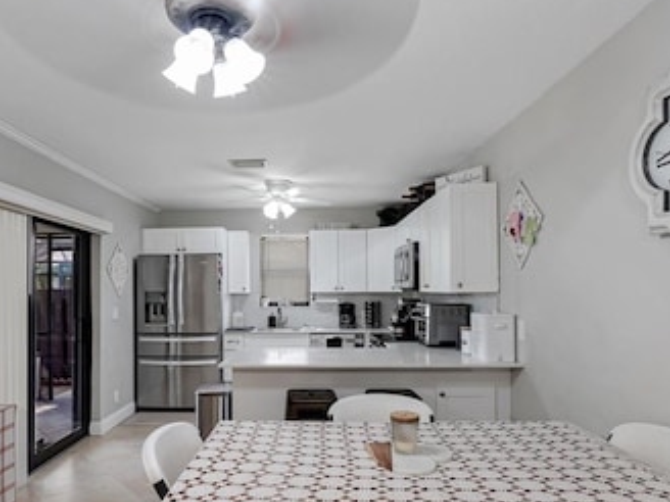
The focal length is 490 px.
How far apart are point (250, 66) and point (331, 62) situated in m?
0.65

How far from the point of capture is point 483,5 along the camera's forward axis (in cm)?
203

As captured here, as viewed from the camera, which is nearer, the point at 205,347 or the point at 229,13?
the point at 229,13

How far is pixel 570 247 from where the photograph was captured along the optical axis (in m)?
2.65

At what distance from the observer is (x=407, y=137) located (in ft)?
11.8

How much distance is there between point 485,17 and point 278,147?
1901mm

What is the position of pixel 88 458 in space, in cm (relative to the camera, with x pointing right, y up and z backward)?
(-206, -173, -375)

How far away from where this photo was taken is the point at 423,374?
3.26 metres

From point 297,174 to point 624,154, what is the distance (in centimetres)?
277

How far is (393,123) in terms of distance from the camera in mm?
3299

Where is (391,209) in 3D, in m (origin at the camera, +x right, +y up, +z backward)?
(0.61, 0.45, -5.97)

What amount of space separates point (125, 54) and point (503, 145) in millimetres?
2463

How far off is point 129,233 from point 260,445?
4201 mm

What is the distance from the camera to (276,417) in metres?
3.20

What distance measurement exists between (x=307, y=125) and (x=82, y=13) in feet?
5.28

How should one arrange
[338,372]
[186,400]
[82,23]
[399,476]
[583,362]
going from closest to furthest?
[399,476], [82,23], [583,362], [338,372], [186,400]

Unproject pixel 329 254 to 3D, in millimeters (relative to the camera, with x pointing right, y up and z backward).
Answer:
(-105, -78, -6014)

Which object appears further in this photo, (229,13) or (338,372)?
(338,372)

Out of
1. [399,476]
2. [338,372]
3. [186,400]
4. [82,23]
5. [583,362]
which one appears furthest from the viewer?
[186,400]

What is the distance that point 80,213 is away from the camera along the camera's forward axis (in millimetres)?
3943

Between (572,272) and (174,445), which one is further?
(572,272)

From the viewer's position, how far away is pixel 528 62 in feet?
8.39

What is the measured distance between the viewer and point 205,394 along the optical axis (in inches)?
150
